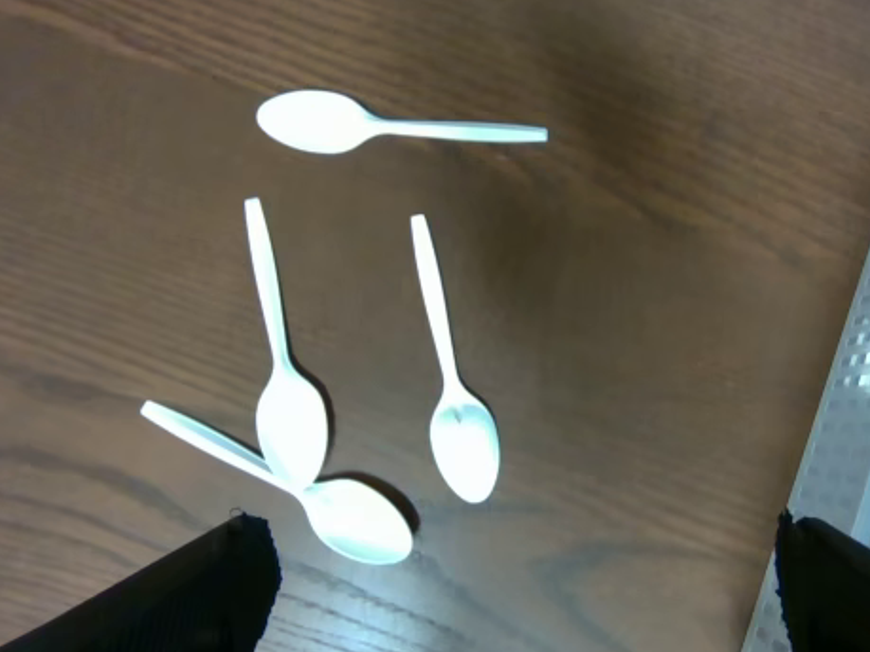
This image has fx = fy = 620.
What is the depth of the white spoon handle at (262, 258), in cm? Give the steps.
True size ≈ 10.0 cm
Opposite edges: (253, 198), (280, 364)
Apparent size = √((280 - 253)² + (364 - 198)²) = 168 px
Distance from the camera = focal length · true size / apparent size = 620 · 10.0 / 168 = 36.9 cm
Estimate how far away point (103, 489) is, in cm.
33.3
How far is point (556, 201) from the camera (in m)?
0.377
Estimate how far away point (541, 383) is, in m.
0.362
